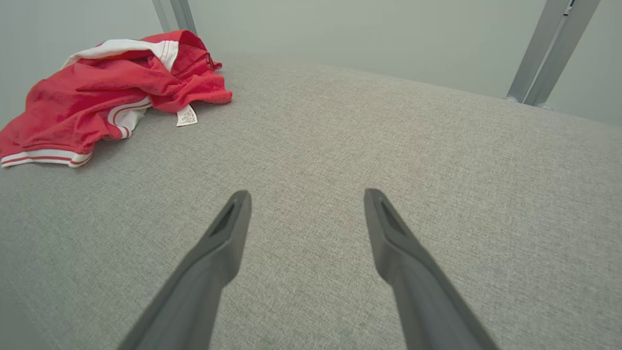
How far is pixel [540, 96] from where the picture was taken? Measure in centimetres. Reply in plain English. In this image, the depth of pixel [540, 96] is roughly 59.8 centimetres.
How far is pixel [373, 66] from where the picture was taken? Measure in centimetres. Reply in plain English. In this image, the depth of pixel [373, 66] is roughly 73.5 centimetres.
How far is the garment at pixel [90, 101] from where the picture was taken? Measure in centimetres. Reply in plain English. In this image, the depth of the garment at pixel [90, 101] is roughly 31.3 centimetres.
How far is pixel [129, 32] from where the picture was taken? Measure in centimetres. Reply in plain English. In this image, the depth of pixel [129, 32] is roughly 75.6 centimetres.
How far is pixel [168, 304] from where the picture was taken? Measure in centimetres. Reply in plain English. In this image, the depth of pixel [168, 304] is roughly 6.2 centimetres.
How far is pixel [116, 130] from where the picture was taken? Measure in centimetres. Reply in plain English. In this image, the depth of pixel [116, 130] is roughly 31.7 centimetres.
